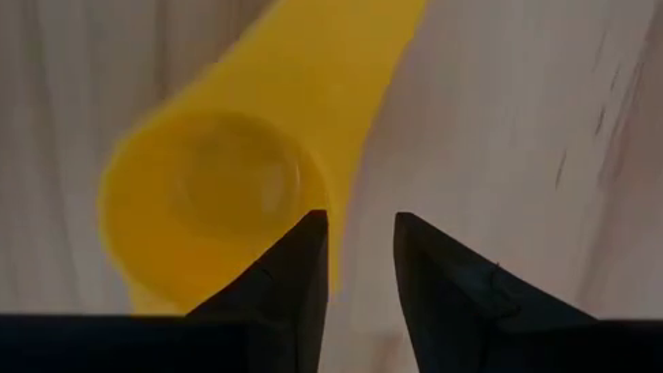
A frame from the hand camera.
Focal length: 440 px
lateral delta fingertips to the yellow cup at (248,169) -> 3.7 centimetres left
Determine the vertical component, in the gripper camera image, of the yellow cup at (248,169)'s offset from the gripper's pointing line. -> 0.3 centimetres up
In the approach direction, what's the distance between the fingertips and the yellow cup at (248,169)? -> Roughly 3.7 centimetres
